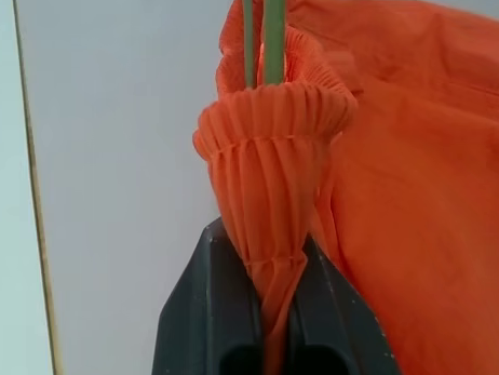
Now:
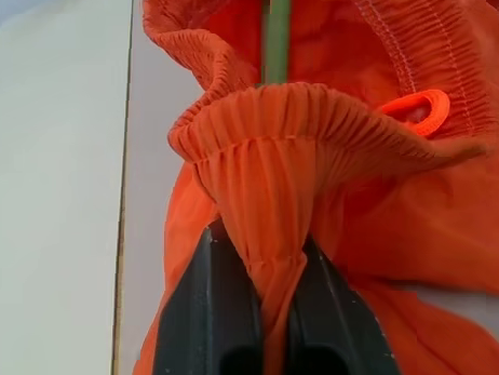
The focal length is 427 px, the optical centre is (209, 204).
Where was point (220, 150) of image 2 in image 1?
moved
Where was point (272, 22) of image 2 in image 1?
moved
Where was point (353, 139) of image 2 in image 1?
on the gripper
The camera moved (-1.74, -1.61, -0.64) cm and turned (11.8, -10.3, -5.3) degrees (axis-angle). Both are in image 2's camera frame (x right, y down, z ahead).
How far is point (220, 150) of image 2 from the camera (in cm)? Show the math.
Match in image 1: it moved, so can't triangulate
Depth: about 6.8 cm
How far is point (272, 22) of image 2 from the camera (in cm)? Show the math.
Match in image 1: it moved, so can't triangulate
Depth: about 9.7 cm
